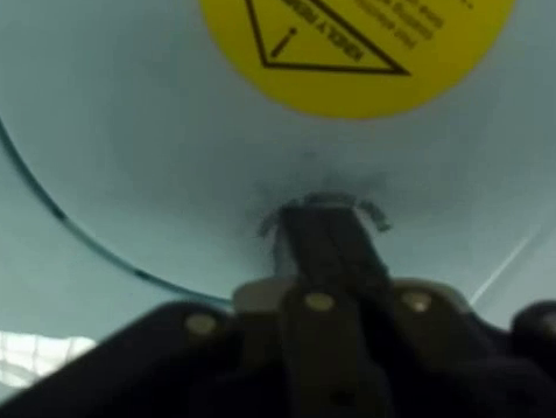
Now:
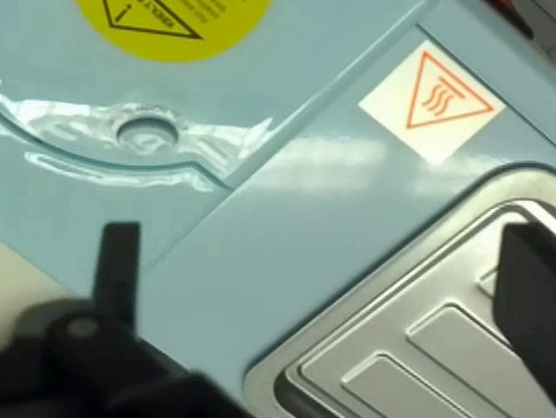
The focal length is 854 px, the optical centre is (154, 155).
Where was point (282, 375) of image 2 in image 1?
out of view
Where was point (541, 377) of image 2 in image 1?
on the gripper
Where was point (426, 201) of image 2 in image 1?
out of view
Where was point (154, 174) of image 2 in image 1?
hidden
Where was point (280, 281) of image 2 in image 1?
out of view
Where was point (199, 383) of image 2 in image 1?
on the gripper
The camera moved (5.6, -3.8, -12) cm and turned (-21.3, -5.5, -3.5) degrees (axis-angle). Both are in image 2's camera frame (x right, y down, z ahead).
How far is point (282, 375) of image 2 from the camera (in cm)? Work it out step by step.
In image 1: out of view, so can't triangulate
Estimated depth ≈ 34.8 cm
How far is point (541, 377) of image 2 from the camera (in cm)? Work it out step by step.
In image 1: it moves with the camera, so can't triangulate
Estimated depth ≈ 14.7 cm
